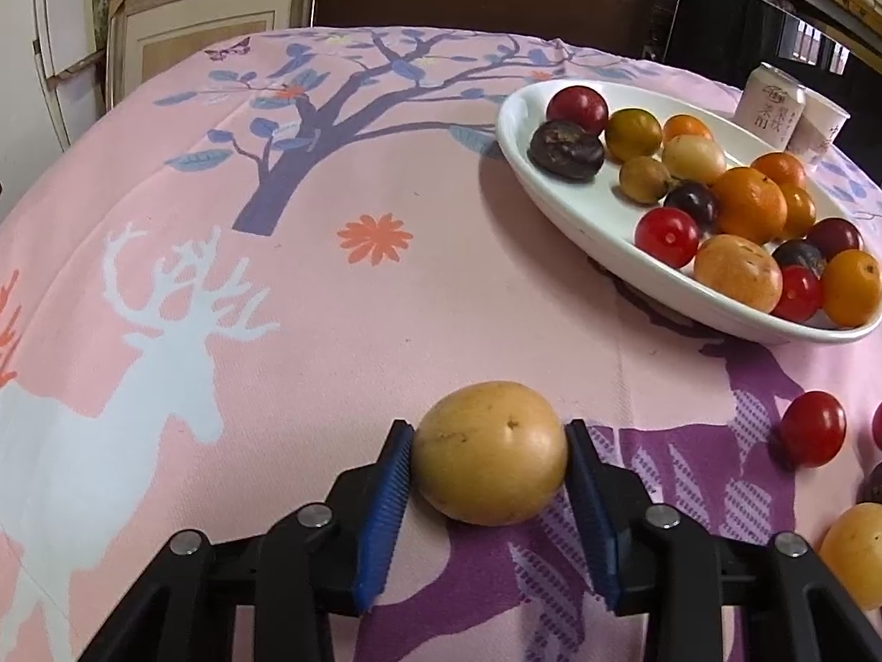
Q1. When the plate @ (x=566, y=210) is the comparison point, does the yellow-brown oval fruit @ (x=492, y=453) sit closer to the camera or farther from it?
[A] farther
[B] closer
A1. B

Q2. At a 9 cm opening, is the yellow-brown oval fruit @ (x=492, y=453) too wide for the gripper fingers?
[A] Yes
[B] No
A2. B

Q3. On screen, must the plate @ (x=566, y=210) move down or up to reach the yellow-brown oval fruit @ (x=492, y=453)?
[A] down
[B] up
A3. A

